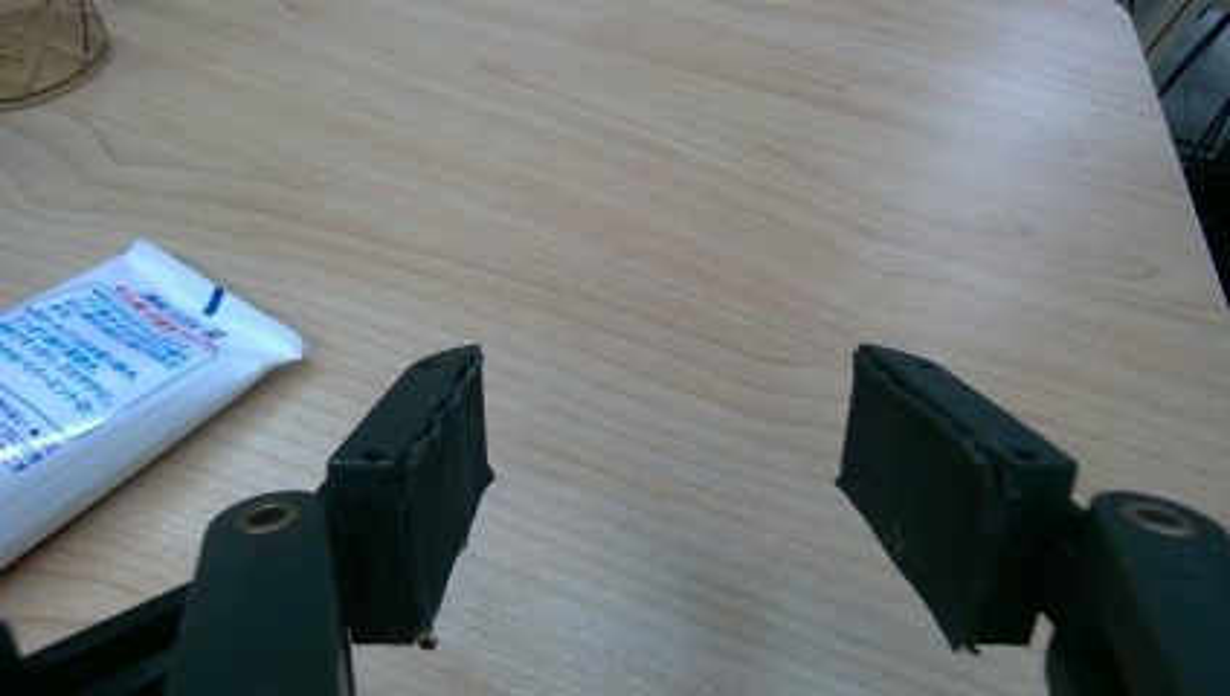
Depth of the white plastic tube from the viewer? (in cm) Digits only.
13.2
